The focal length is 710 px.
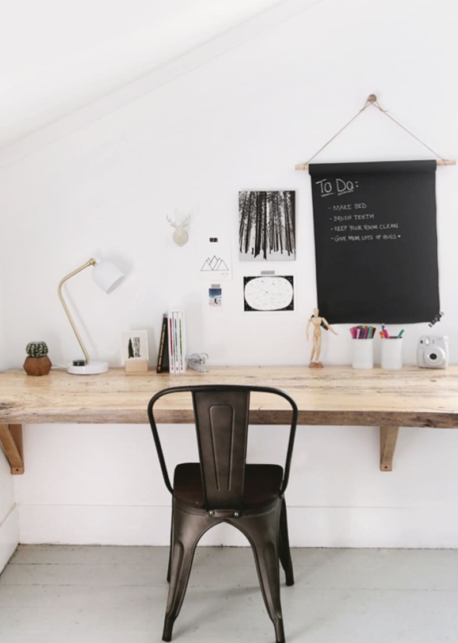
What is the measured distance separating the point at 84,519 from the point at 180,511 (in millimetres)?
926

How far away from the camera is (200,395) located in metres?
2.27

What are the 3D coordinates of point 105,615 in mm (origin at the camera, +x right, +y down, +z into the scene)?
(-470, 1113, 2692)

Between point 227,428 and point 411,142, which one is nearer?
point 227,428

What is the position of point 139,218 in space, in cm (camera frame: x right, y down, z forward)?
(-39, -44, 307)

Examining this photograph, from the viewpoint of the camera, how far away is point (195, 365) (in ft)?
9.90

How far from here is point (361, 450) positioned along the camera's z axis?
10.3 ft

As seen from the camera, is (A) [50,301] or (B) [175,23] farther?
(A) [50,301]

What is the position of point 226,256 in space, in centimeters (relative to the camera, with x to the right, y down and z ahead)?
(-1, -28, 308)

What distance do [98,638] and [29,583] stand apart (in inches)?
20.5

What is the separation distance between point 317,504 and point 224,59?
197cm

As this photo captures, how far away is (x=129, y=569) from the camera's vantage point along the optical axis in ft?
9.90

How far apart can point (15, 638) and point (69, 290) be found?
1.40 metres

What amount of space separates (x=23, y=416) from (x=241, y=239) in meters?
1.17

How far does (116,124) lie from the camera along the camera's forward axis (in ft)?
9.91

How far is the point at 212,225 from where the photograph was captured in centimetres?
306

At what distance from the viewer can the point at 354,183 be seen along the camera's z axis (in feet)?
9.88

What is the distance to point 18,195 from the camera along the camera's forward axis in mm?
3082

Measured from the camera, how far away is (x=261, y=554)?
2.46m

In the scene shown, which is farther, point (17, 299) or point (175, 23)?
point (17, 299)

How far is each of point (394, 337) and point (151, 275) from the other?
1.07 m
